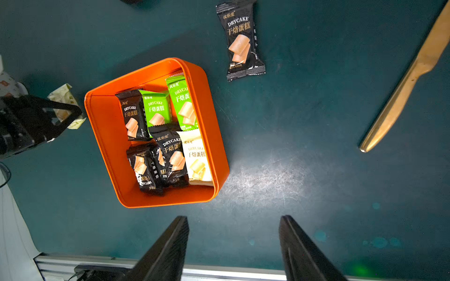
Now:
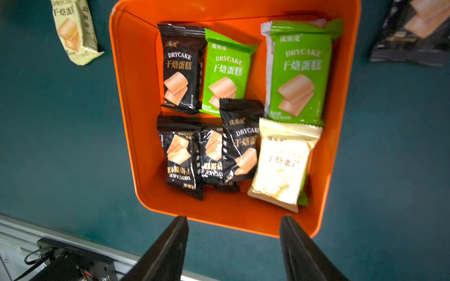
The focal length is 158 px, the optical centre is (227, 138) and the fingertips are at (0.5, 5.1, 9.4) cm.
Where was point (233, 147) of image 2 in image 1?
[166, 153]
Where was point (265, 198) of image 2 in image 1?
[198, 183]
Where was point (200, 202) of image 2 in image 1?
[162, 197]
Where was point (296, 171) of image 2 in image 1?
[204, 158]
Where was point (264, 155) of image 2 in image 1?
[186, 153]
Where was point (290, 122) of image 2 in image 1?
[191, 129]
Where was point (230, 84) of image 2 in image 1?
[160, 116]
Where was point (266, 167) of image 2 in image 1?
[189, 161]
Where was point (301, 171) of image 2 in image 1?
[205, 157]
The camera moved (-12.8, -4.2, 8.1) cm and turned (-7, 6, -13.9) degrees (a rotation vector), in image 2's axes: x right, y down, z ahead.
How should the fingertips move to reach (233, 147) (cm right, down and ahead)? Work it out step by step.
Match in image 1: (166, 153)
Lens distortion: small
Without the rotation = (166, 153) rotated by (7, -6, 13.9) degrees = (147, 116)
Shift in x = 147 - 233 = -86 px
Pixels from centre = 147 - 227 = -80 px
Depth = (focal length * move right - pixels from centre * move ahead) / shift = (158 * (-12.8) - (-80) * 8.1) / (-86) = (-2022.4 - (-648)) / (-86) = -1374.4 / (-86) = 16.0 cm
Right of the camera = (x - centre x) * depth / focal length = (233 - 227) * 16.0 / 158 = 0.6 cm
Down from the camera = (y - centre y) * depth / focal length = (147 - 138) * 16.0 / 158 = 0.9 cm
Offset = (right, down, depth) - fingertips = (0.6, 0.9, 16.0) - (0.5, 5.1, 9.4) = (0.1, -4.2, 6.6) cm
Between the fingers? no
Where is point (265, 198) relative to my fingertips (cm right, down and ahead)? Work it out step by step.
Match in image 1: (198, 183)
Lens distortion: small
Without the rotation = (198, 183) rotated by (7, -6, 13.9) degrees = (174, 154)
Shift in x = 174 - 265 = -91 px
Pixels from centre = 174 - 227 = -53 px
Depth = (focal length * move right - pixels from centre * move ahead) / shift = (158 * (-12.8) - (-53) * 8.1) / (-91) = (-2022.4 - (-429.3)) / (-91) = -1593.1 / (-91) = 17.5 cm
Right of the camera ≈ 4.3 cm
Down from the camera ≈ 6.2 cm
Offset = (right, down, depth) - fingertips = (4.3, 6.2, 17.5) - (0.5, 5.1, 9.4) = (3.8, 1.1, 8.1) cm
Between the fingers? no
